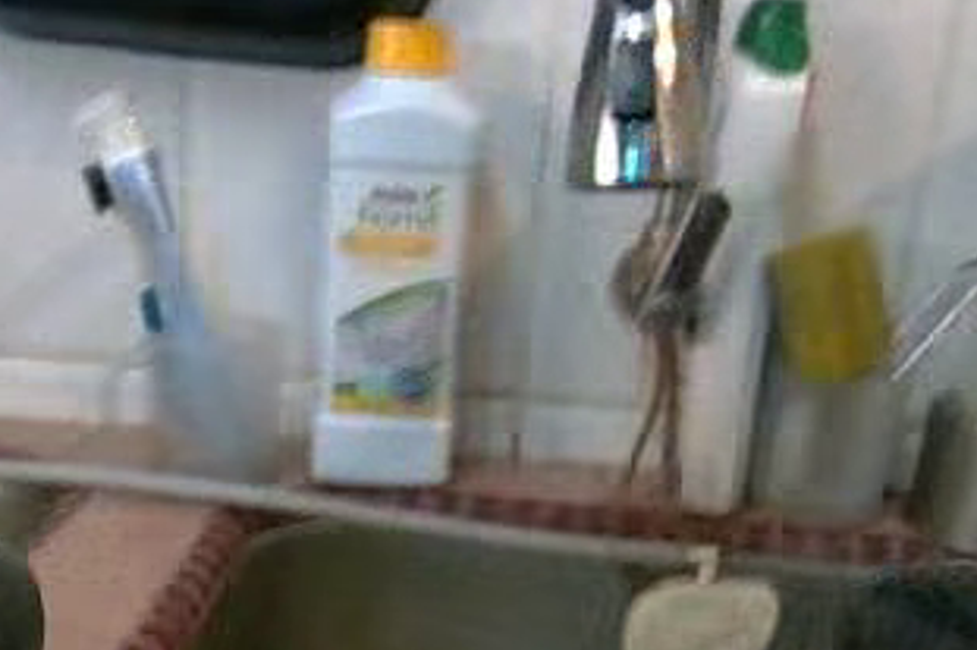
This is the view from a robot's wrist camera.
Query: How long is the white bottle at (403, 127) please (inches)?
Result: Roughly 8.8 in at its longest.
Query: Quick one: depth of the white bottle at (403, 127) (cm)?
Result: About 58.7 cm.
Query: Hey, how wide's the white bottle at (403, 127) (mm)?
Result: Somewhere near 65 mm.
